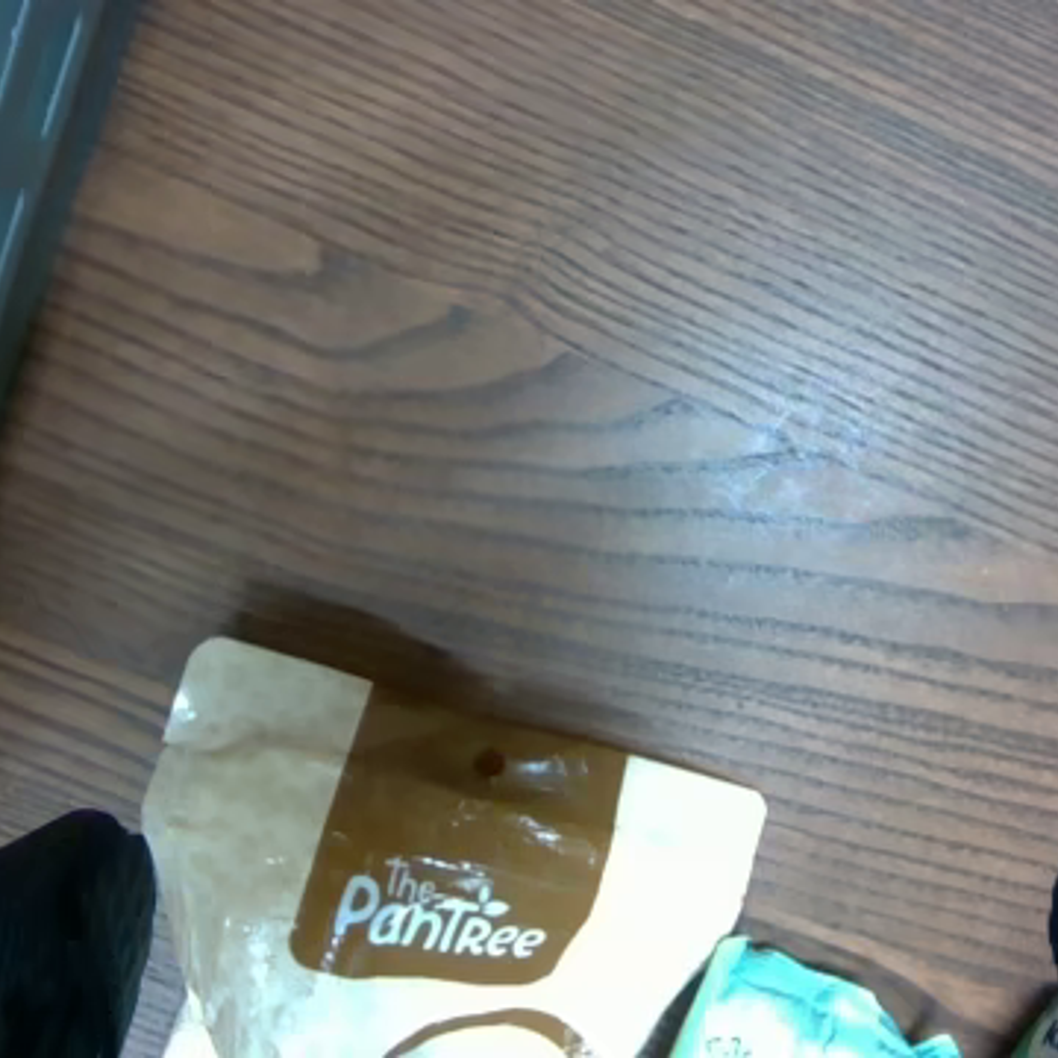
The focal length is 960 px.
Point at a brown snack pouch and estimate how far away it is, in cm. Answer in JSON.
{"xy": [454, 880], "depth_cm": 22.7}
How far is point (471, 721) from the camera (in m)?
0.24
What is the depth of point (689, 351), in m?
0.25
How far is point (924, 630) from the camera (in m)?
0.26
